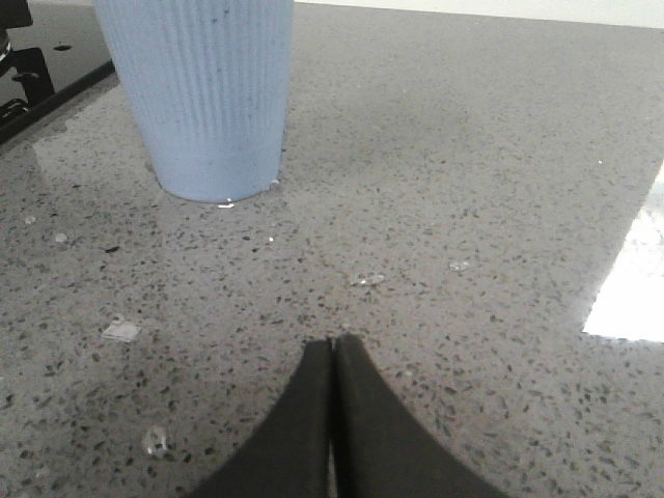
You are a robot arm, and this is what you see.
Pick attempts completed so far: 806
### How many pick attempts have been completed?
806 pick attempts have been completed.

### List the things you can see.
Light blue container, speckled countertop, dark gripper tips, black object

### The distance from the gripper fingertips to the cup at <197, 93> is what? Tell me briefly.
approx 4.7 inches

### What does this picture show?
A speckled grey countertop with a light blue, ribbed container near the top left and dark gripper tips at the bottom edge.

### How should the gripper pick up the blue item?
Grip its sides gently and keep it upright

